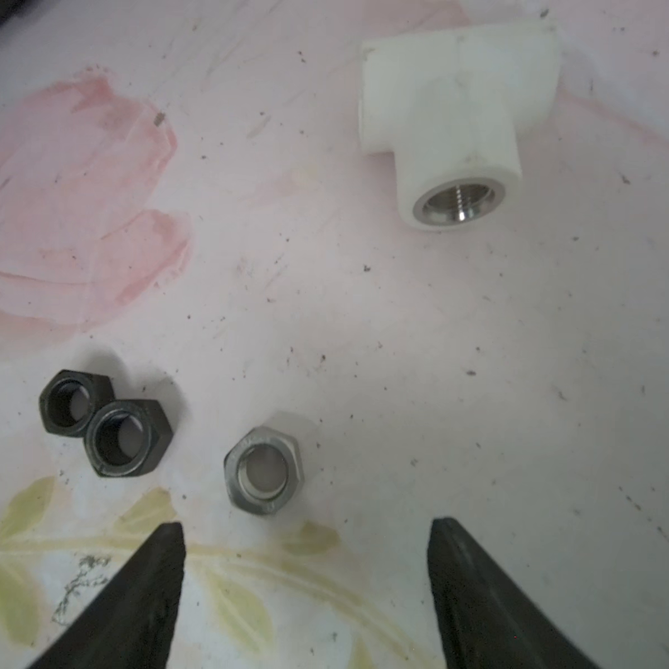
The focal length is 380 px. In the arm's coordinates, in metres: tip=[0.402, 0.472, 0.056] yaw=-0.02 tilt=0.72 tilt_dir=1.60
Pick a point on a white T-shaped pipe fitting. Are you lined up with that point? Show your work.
White T-shaped pipe fitting: pixel (456, 114)
Spot straight below the gripper: (308, 516)
Offset right in the image ~ 0.048 m
Offset up in the image ~ 0.119 m
Image right, in the arm's axes = (cos(yaw), sin(yaw)) = (cos(-0.02), sin(-0.02)) = (1.000, -0.020)
Image up, in the arm's axes = (-sin(yaw), cos(yaw)) = (0.020, 1.000)
Move = offset right * image right + offset up * image up = 0.048 * (1.000, -0.020) + 0.119 * (0.020, 1.000) = (0.050, 0.118) m
New position = tip + move = (0.402, 0.472) + (0.050, 0.118) = (0.452, 0.590) m
Distance to move = sqrt(0.050**2 + 0.118**2) = 0.128 m
Lined up (within 0.02 m)? 0.128 >= 0.02, so no
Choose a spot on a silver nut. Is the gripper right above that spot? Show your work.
Silver nut: pixel (264, 471)
Spot straight below the gripper: (308, 516)
Offset right in the image ~ -0.015 m
Offset up in the image ~ 0.013 m
Image right, in the arm's axes = (cos(yaw), sin(yaw)) = (cos(-0.02), sin(-0.02)) = (1.000, -0.020)
Image up, in the arm's axes = (-sin(yaw), cos(yaw)) = (0.020, 1.000)
Move = offset right * image right + offset up * image up = -0.015 * (1.000, -0.020) + 0.013 * (0.020, 1.000) = (-0.015, 0.013) m
New position = tip + move = (0.402, 0.472) + (-0.015, 0.013) = (0.387, 0.485) m
Distance to move = sqrt((-0.015)**2 + 0.013**2) = 0.01985 m
Lined up (within 0.02 m)? 0.01985 < 0.02, so yes
